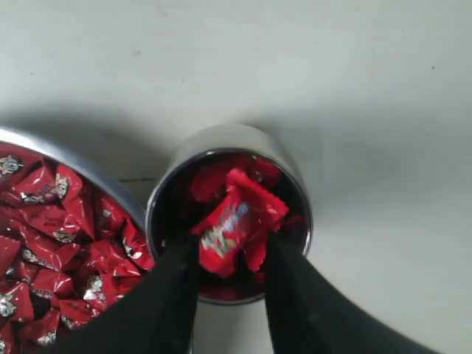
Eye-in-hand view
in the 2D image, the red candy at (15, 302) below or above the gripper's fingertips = Below
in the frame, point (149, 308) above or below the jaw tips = Below
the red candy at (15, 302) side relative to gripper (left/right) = Left
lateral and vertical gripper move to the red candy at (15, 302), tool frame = 128 mm left, 82 mm down
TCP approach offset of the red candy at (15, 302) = 74 mm
